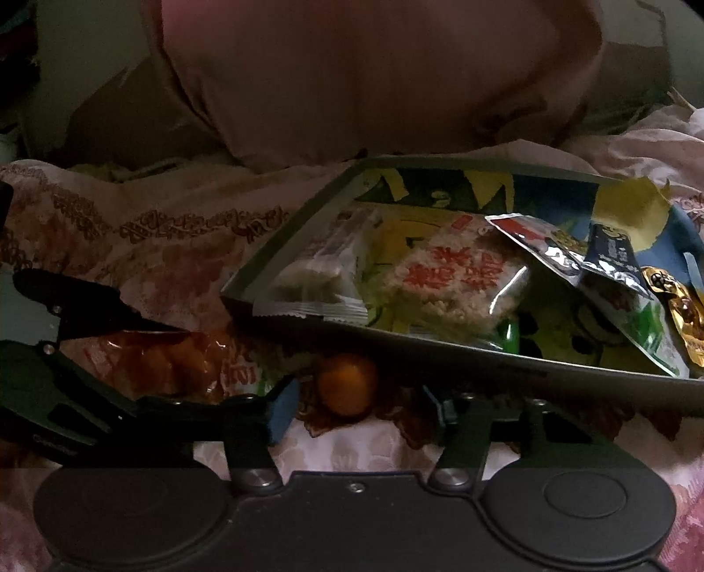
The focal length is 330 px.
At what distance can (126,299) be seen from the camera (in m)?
0.27

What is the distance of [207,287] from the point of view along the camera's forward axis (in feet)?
0.86

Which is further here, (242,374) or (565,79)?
(565,79)

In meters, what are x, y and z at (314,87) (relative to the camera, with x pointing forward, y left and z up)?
(0.510, 0.076, 0.398)

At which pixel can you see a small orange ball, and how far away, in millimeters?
(346, 384), 157 millimeters

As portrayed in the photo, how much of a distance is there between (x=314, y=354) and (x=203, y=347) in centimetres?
6.8

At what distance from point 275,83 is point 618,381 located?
0.65m

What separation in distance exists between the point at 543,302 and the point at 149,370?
25.1cm

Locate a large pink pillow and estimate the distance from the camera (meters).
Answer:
(352, 65), 0.483 meters

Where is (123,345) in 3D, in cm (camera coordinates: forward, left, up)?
(17.0, 14.7, -2.7)

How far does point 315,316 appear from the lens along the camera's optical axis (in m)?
0.17

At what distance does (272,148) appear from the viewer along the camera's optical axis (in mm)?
526

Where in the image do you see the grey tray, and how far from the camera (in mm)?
(528,373), 133 mm

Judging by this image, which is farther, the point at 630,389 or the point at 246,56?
the point at 246,56

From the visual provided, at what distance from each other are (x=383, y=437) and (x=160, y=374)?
0.13 metres

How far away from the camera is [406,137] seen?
22.03 inches

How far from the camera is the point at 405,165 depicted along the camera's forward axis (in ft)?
1.16

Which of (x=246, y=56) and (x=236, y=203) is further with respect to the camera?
(x=246, y=56)

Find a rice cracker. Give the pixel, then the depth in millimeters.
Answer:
(444, 281), 171 millimeters

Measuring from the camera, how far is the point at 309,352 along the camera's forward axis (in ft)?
0.65

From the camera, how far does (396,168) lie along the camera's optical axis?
358 millimetres
